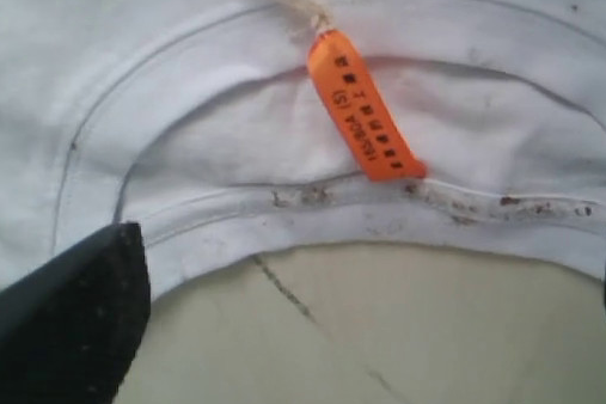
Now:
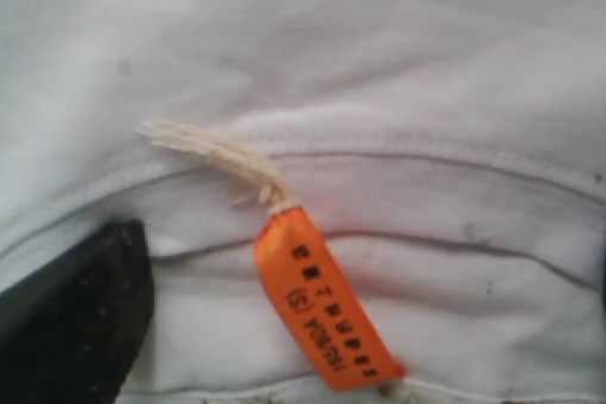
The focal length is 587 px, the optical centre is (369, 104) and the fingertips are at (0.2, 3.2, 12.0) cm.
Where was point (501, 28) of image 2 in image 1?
out of view
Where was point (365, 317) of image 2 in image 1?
[391, 118]
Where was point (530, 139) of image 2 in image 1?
out of view
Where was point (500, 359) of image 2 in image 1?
[500, 162]
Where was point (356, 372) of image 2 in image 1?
[386, 163]
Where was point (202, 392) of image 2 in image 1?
[272, 186]
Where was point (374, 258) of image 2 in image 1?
[401, 78]
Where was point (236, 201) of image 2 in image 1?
[294, 33]
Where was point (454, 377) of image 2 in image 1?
[464, 178]
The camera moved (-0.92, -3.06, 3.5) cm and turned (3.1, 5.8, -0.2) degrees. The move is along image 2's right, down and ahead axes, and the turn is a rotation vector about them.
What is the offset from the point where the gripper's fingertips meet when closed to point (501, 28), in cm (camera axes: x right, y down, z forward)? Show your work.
Match in image 1: out of view, so can't triangulate
Estimated depth ~ 11.0 cm
Right of the camera = (x - centre x) * depth / focal length = (501 - 369) * 11.0 / 587 = 2.5 cm
Down from the camera = (y - centre y) * depth / focal length = (28 - 104) * 11.0 / 587 = -1.4 cm
Offset = (right, down, depth) - fingertips = (2.5, -1.4, 11.0) - (0.2, 3.2, 12.0) = (2.3, -4.6, -1.0) cm
Between the fingers? no
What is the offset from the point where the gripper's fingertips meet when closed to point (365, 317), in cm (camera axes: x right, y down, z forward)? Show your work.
Match in image 1: (391, 118)
Lens distortion: small
Without the rotation = (391, 118) rotated by (-3.1, -5.8, 0.2) degrees = (331, 150)
Shift in y = 150 - 317 = -167 px
Pixels from centre = 150 - 104 = 46 px
Depth = (focal length * move down - pixels from centre * move ahead) / shift = (587 * (-3.06) - 46 * 3.5) / (-167) = (-1796.22 - 161) / (-167) = -1957.22 / (-167) = 11.7 cm
Right of the camera = (x - centre x) * depth / focal length = (365 - 369) * 11.7 / 587 = -0.1 cm
Down from the camera = (y - centre y) * depth / focal length = (317 - 104) * 11.7 / 587 = 4.2 cm
Offset = (right, down, depth) - fingertips = (-0.1, 4.2, 11.7) - (0.2, 3.2, 12.0) = (-0.3, 1.0, -0.3) cm
Between the fingers? yes
